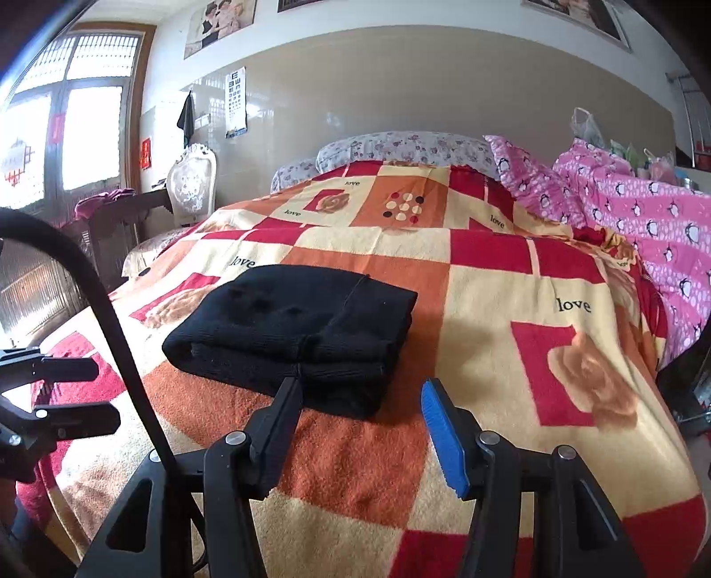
Relative to the camera, the spot at pixel (553, 143) sits at a depth of 37.0 inches.
The camera's distance to the spot at pixel (298, 121) comes out to 49.8 inches.
The z-distance from the camera to the spot at pixel (203, 219) is 58.0 inches.
From the viewpoint of this photo, the spot at pixel (547, 202) is 31.7 inches away.
